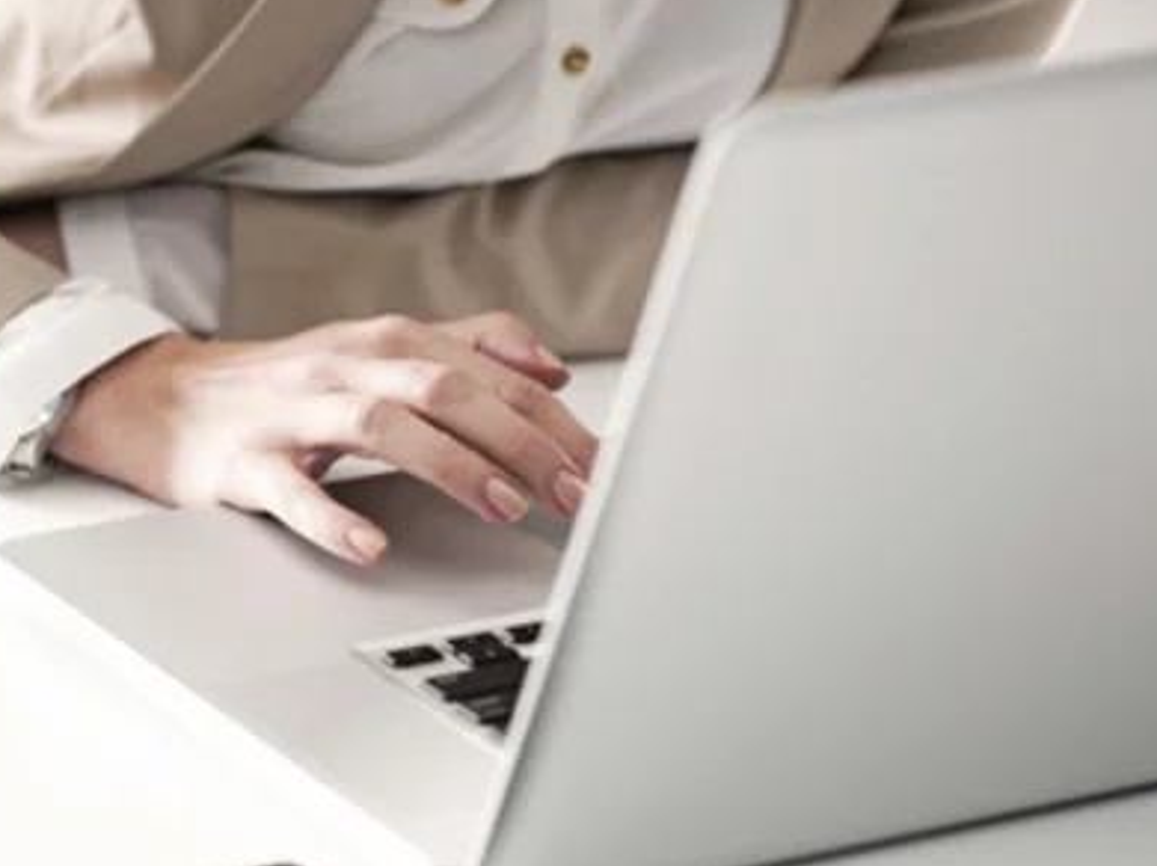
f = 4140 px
Which is closer to where the photo was taken from, the white shirt cuff located at x=37, y=372 or the laptop keyboard located at x=464, y=668? The laptop keyboard.
Between the white shirt cuff located at x=37, y=372 and the laptop keyboard located at x=464, y=668, how far is it? No need to be exact. 0.3 m.
